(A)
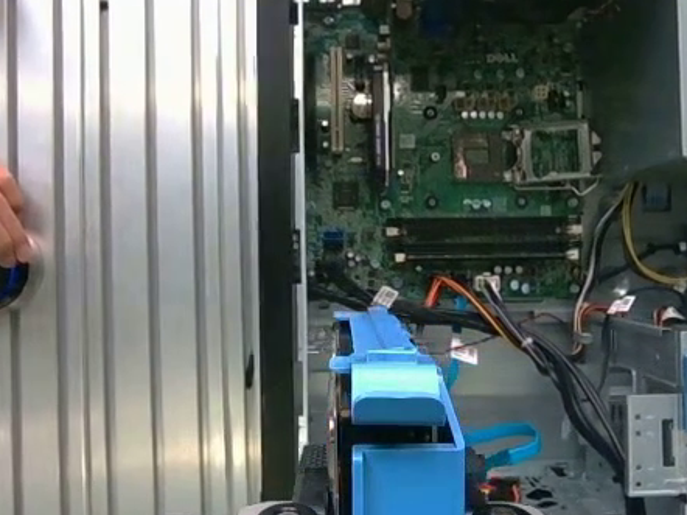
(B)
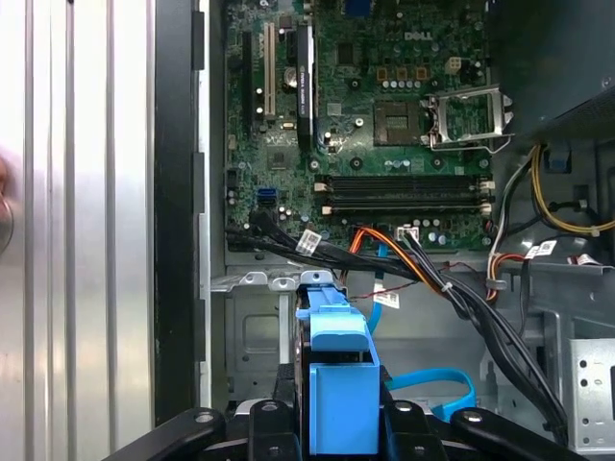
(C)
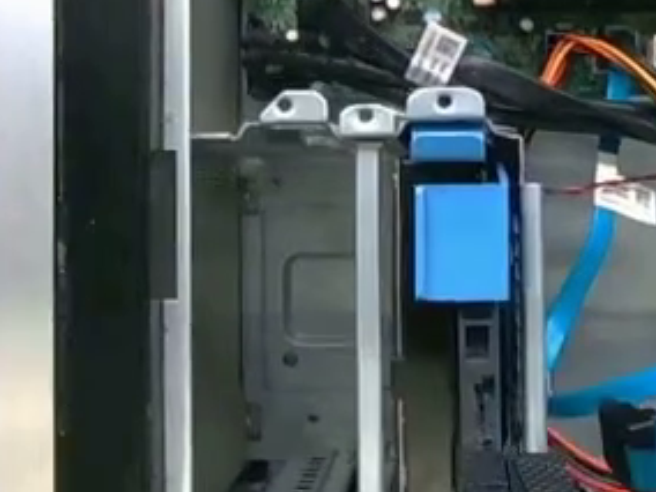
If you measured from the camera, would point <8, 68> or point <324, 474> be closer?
Weighing point <8, 68> against point <324, 474> for camera distance, the nearer is point <324, 474>.
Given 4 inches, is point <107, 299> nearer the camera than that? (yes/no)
no
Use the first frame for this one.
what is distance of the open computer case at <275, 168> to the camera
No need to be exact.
The z-distance from the camera to the open computer case at <275, 168> is 14 inches.
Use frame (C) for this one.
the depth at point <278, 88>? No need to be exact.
Point <278, 88> has a depth from the camera of 13 inches.
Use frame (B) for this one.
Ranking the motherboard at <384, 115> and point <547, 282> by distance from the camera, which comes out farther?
Looking at the motherboard at <384, 115> and point <547, 282>, the one further back is the motherboard at <384, 115>.
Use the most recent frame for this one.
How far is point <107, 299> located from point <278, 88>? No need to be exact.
Straight-line distance, point <107, 299> to point <278, 88>: 6 inches.
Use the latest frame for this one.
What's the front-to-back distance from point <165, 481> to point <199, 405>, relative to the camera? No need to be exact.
Along the viewing axis, point <199, 405> lies beyond point <165, 481> by 3 inches.
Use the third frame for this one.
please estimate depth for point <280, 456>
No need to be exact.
Point <280, 456> lies at roughly 15 inches from the camera.
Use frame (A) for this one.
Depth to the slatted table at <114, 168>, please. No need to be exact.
From where the picture was taken, the slatted table at <114, 168> is about 21 inches away.
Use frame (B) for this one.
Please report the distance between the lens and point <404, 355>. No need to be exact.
The z-distance from the camera to point <404, 355> is 14 inches.
